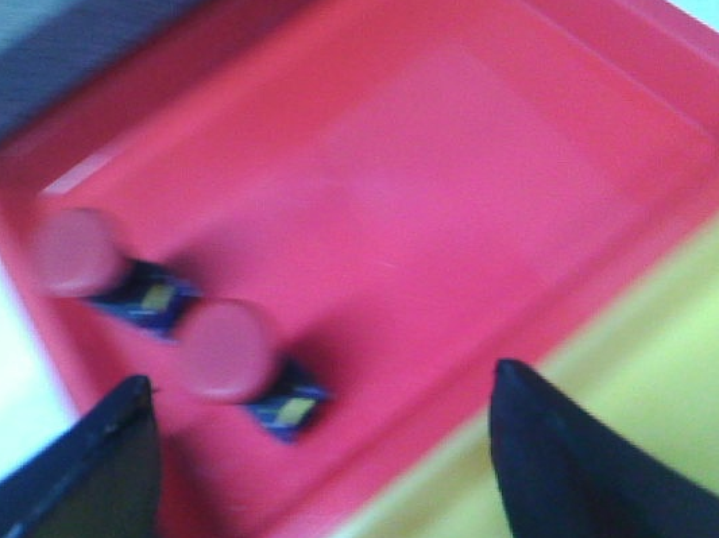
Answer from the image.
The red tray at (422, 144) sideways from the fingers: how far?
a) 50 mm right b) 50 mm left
a)
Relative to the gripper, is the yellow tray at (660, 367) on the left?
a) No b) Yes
a)
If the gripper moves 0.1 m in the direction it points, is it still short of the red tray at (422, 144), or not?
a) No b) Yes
b)
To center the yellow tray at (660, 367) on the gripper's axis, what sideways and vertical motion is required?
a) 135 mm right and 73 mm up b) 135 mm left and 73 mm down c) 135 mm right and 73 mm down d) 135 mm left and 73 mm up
c)
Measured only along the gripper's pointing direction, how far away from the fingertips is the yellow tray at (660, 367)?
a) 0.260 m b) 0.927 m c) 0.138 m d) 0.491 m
c)
